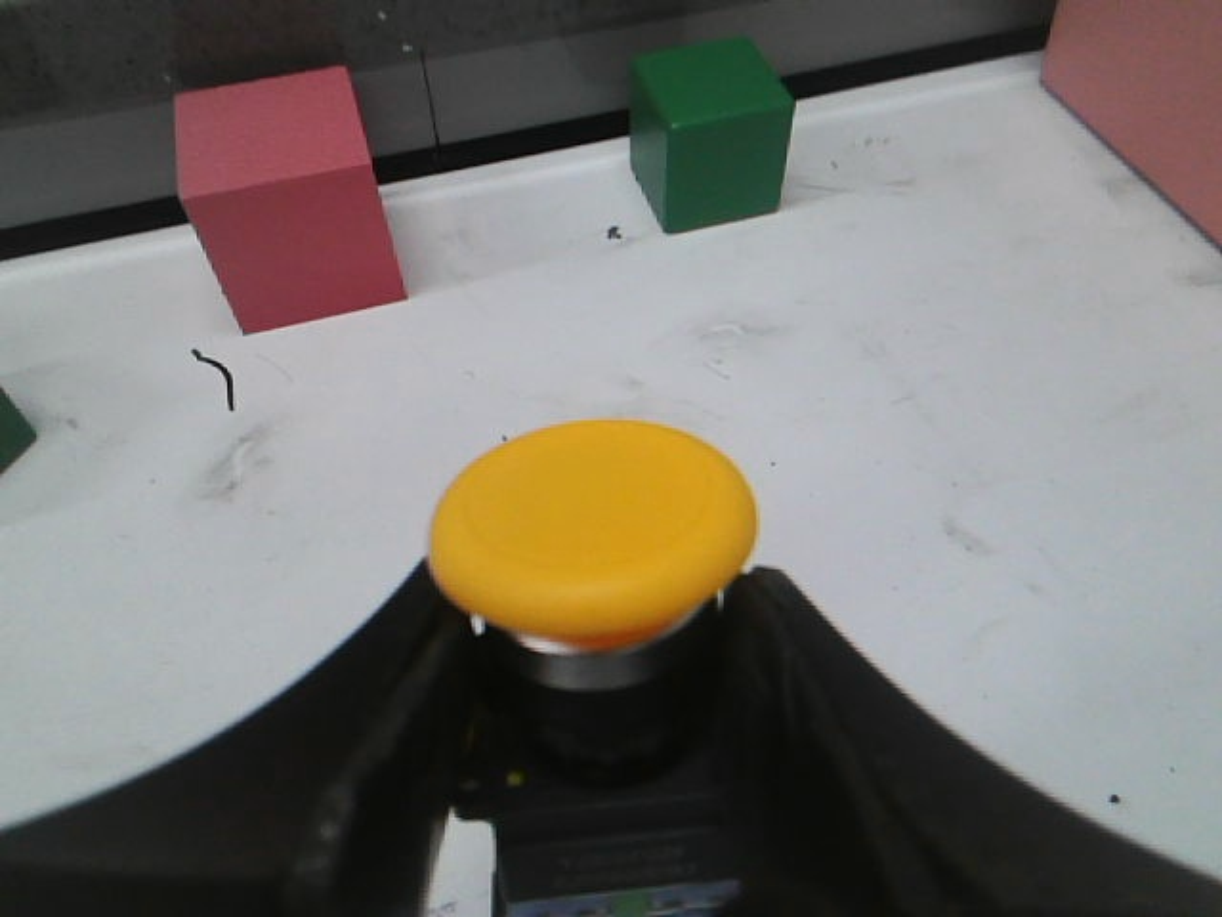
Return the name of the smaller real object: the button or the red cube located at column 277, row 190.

the button

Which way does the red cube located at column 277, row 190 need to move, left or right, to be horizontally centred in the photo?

right

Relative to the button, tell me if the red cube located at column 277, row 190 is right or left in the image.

left

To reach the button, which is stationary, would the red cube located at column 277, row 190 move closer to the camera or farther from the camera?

closer

